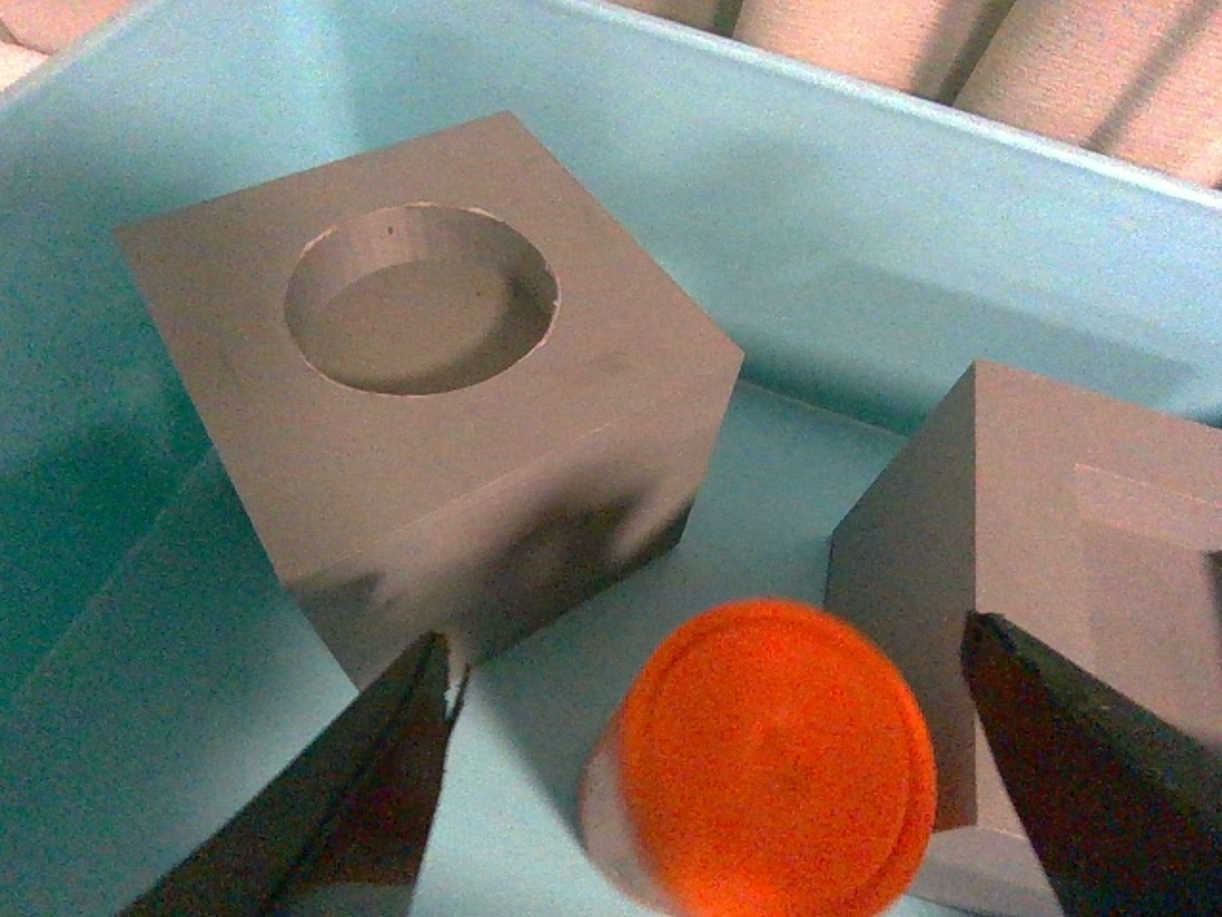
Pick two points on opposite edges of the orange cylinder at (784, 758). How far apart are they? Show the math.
True span: about 4.5 cm
Edge pixels: (617, 758), (932, 758)
Span in the image = 932 - 617 = 315 px
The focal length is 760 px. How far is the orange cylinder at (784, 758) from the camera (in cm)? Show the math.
Distance = focal length * true span / span in the image = 760 * 4.5 / 315 = 10.9 cm
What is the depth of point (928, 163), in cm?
17.6
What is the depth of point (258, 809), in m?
0.069
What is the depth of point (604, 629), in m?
0.203
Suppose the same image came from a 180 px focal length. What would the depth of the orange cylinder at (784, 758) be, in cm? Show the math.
Distance = focal length * true span / span in the image = 180 * 4.5 / 315 = 2.6 cm
